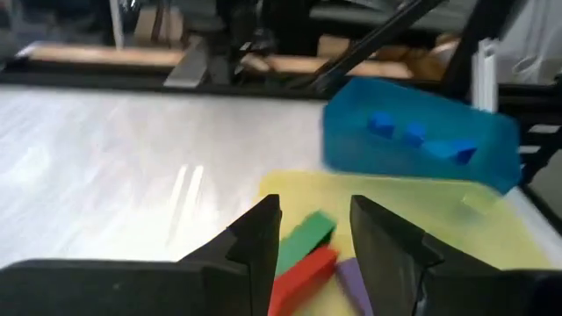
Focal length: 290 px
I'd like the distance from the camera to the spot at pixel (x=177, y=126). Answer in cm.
37.5
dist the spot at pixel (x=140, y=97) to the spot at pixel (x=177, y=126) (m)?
0.102
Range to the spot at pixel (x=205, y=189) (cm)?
29.6
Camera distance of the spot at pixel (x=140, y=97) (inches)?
16.7
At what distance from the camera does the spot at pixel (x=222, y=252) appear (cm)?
6.4
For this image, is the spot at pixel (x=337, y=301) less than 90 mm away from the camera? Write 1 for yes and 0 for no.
0
